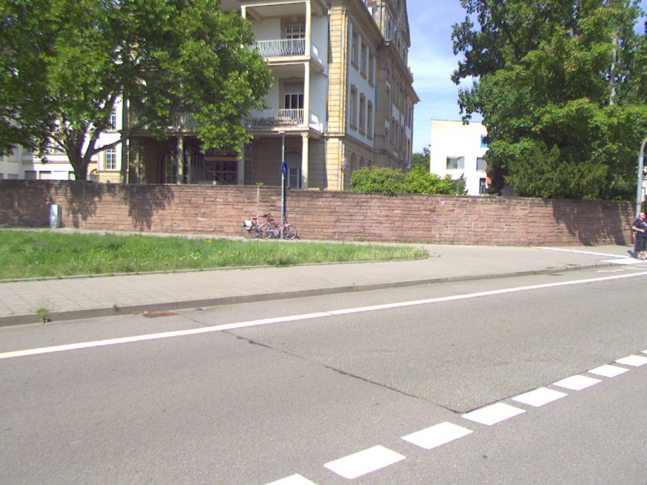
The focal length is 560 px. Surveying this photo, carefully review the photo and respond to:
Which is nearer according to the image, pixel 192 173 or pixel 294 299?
pixel 294 299

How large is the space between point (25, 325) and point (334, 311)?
4407 millimetres

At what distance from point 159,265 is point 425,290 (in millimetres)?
5917

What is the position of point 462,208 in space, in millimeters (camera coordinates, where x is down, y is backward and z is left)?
(-1541, -25796, -6485)

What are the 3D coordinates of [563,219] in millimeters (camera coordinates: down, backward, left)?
(-1105, -27736, -12076)

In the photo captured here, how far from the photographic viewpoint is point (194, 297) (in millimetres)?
9455

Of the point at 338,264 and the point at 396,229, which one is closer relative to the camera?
the point at 338,264

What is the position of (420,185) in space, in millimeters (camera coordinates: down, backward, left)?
(-2580, -25710, -4545)

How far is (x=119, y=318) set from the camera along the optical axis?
8.17 meters

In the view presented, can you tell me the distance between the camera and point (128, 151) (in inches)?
1641

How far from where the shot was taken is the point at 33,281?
33.5ft

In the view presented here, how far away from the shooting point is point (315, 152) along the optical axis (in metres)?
37.6

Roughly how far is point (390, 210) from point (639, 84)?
16.1 metres

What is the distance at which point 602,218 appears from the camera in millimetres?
29130

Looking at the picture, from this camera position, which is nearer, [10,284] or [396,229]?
[10,284]

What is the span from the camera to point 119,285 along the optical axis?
33.5ft

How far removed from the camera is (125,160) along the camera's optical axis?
127 ft

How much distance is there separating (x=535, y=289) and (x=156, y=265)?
27.4 feet

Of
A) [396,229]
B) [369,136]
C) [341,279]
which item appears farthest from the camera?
[369,136]

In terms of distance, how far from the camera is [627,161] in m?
29.2

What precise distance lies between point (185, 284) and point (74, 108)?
53.0 feet

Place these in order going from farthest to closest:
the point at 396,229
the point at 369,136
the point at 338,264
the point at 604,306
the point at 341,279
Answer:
the point at 369,136, the point at 396,229, the point at 338,264, the point at 341,279, the point at 604,306

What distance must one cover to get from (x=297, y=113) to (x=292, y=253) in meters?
24.1
